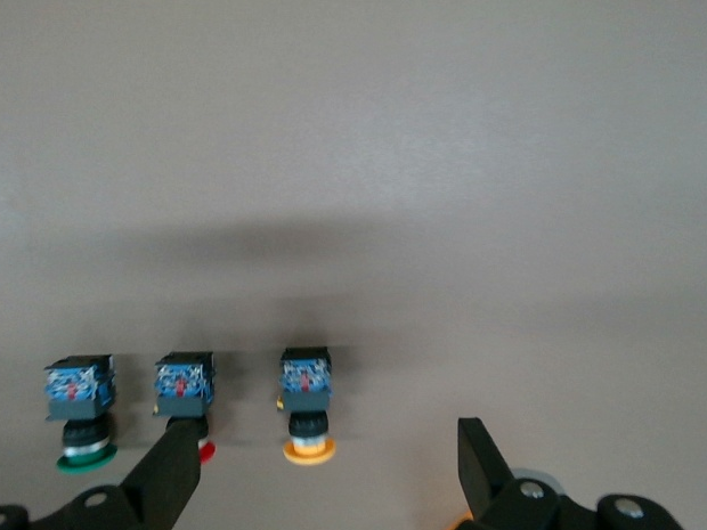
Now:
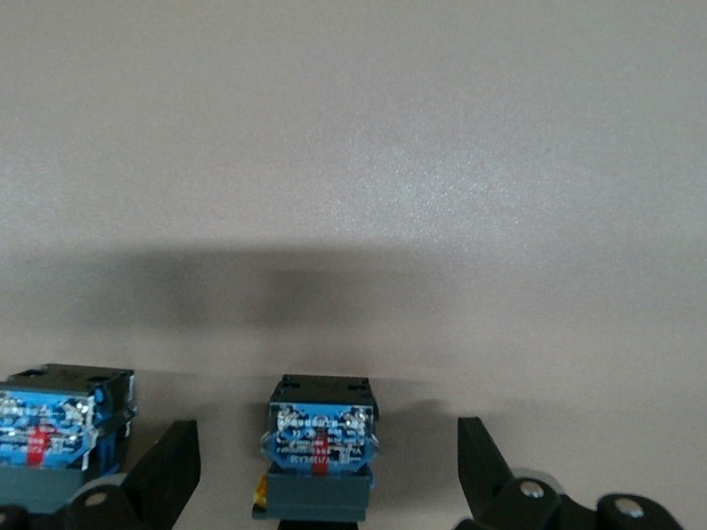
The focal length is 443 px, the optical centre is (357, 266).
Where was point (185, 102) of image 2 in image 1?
[224, 219]
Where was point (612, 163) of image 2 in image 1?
[440, 231]
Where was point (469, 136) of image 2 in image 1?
[366, 224]
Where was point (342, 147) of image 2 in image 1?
[304, 235]
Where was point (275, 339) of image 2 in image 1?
[280, 330]
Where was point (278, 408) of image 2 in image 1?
[284, 363]
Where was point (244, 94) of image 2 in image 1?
[253, 213]
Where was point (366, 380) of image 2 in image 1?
[326, 347]
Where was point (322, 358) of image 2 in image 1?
[304, 338]
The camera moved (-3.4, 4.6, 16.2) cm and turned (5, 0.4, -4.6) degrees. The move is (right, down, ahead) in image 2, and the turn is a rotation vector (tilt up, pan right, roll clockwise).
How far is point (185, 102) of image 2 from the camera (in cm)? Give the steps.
Same point in image 1: (224, 219)
Lens distortion: small
Without the rotation = (224, 219) rotated by (-5, -0.4, 4.6) degrees = (224, 247)
Shift in y = 247 − 102 = 145 px
Pixels from centre = 247 − 266 = -19 px
Depth = (focal length × move down − pixels from centre × move ahead) ÷ shift = (443 × 4.6 − (-19) × 16.2) ÷ 145 = (2037.8 − (-307.8)) ÷ 145 = 2345.6 ÷ 145 = 16.2 cm
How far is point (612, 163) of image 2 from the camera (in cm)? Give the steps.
Same point in image 1: (440, 231)
Lens distortion: small
Without the rotation = (440, 231) rotated by (-5, -0.4, 4.6) degrees = (438, 276)
Shift in x = 438 − 612 = -174 px
Pixels from centre = 438 − 357 = 81 px
Depth = (focal length × move right − pixels from centre × move ahead) ÷ shift = (443 × (-3.4) − 81 × 16.2) ÷ (-174) = (-1506.2 − 1312.2) ÷ (-174) = -2818.4 ÷ (-174) = 16.2 cm
